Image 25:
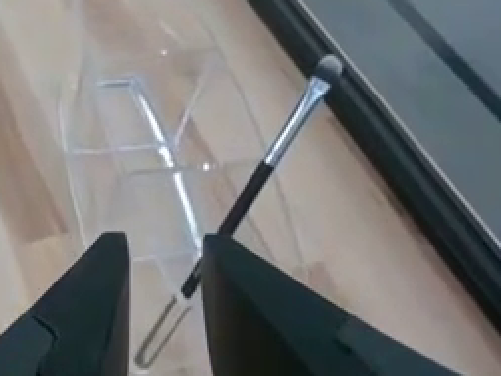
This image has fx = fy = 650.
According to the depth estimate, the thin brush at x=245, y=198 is 27.7 cm from the camera.
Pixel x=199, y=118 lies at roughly 39.0 cm from the camera.
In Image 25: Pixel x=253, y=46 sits 44.6 cm from the camera.
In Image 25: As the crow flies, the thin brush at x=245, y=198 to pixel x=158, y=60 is 16.4 cm.
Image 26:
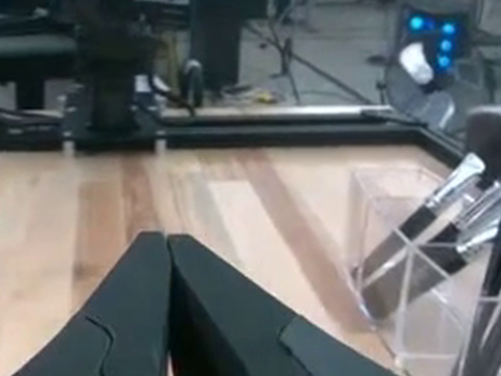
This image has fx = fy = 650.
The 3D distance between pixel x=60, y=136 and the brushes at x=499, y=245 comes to 48.3 cm.
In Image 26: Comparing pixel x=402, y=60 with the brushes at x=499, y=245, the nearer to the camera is the brushes at x=499, y=245.
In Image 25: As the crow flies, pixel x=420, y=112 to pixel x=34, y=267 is 164.7 cm.
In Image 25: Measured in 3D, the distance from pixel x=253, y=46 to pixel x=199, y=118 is 8.4 cm.
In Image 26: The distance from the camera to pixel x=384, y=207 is 46.3 cm.
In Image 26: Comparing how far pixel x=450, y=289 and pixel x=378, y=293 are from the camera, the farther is pixel x=378, y=293.
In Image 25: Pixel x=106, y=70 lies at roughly 38.6 cm from the camera.
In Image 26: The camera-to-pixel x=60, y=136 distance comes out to 71.9 cm.
